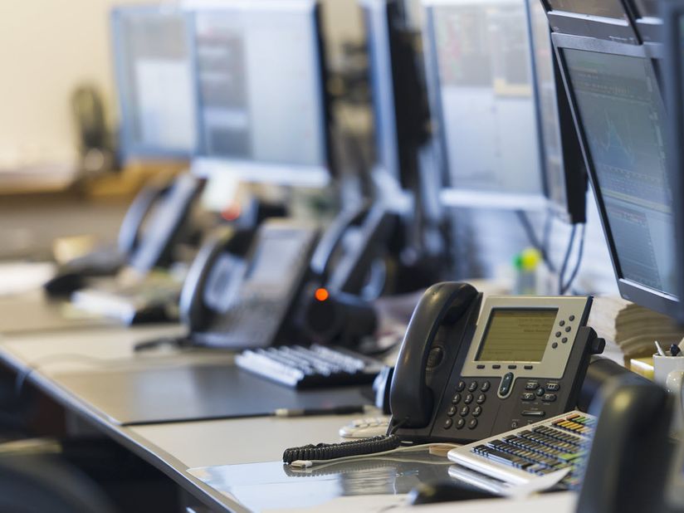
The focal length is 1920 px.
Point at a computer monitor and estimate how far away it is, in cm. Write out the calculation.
Position in the image: (626, 162)
Endpoints: (595, 38), (661, 312)
Size in the image = sqrt((661 - 595)^2 + (312 - 38)^2) = 282 px
Physical size ≈ 35.4 cm
Distance = focal length * physical size / size in the image = 1920 * 35.4 / 282 = 241.0 cm
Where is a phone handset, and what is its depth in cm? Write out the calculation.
Position in the image: (421, 351)
Endpoints: (393, 428), (450, 282)
Size in the image = sqrt((450 - 393)^2 + (428 - 282)^2) = 157 px
Physical size ≈ 20.2 cm
Distance = focal length * physical size / size in the image = 1920 * 20.2 / 157 = 247.0 cm
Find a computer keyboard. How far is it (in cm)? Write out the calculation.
Position in the image: (310, 365)
Endpoints: (235, 362), (379, 371)
Size in the image = sqrt((379 - 235)^2 + (371 - 362)^2) = 144 px
Physical size ≈ 22.6 cm
Distance = focal length * physical size / size in the image = 1920 * 22.6 / 144 = 301.3 cm
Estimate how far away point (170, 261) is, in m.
4.289
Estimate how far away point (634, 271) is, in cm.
248.7
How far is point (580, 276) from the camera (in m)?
3.074
